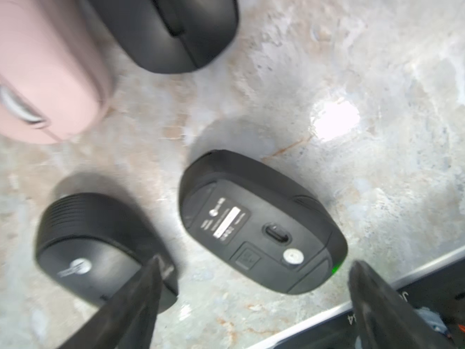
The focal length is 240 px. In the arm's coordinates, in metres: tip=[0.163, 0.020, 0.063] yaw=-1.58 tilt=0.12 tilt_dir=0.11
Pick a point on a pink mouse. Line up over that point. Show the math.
Pink mouse: at (22, 67)
Where the gripper would land: (263, 231)
Offset right in the picture: about -0.098 m
Offset up in the picture: about 0.073 m
Picture right, in the arm's axes = (cos(yaw), sin(yaw)) = (cos(-1.58), sin(-1.58)) = (-0.009, -1.000)
Picture up, in the arm's axes = (-sin(yaw), cos(yaw)) = (1.000, -0.009)
Move = offset right * picture right + offset up * picture up = -0.098 * (-0.009, -1.000) + 0.073 * (1.000, -0.009) = (0.074, 0.097) m
Target = tip + move = (0.163, 0.020) + (0.074, 0.097) = (0.237, 0.117) m
Distance to move = sqrt(0.074^2 + 0.097^2) = 0.122 m
Lined up to begin with (within 0.02 m)? 0.122 >= 0.02, so no
